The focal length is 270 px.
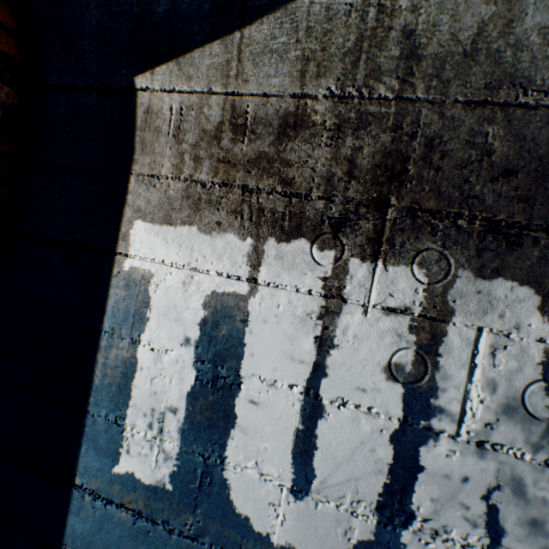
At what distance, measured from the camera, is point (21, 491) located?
47.6 inches

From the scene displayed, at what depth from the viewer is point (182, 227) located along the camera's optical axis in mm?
1071

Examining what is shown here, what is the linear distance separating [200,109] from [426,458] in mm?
1443

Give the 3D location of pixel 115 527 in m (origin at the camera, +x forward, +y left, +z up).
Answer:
(1.10, 0.64, -1.01)

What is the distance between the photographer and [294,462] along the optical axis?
37.3 inches

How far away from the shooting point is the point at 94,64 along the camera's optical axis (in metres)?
1.15

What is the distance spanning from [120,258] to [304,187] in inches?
31.3

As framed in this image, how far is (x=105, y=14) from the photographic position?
109cm

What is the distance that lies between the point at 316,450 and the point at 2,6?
2.08 m

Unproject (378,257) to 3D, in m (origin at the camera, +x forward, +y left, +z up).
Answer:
(0.91, -0.34, 0.06)

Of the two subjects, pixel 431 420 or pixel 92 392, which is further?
pixel 92 392

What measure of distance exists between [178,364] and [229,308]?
0.99ft

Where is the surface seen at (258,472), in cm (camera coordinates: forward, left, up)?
(97, 6, -70)

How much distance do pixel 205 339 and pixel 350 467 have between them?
0.66 metres

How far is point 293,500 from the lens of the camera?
37.1 inches

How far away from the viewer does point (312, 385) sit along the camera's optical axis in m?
0.94

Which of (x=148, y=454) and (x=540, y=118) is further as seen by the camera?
(x=148, y=454)

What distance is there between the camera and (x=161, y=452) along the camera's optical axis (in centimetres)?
106

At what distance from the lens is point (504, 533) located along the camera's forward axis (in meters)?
0.80

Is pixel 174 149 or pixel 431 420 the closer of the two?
pixel 431 420

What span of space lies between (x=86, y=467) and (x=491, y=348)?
1573 mm
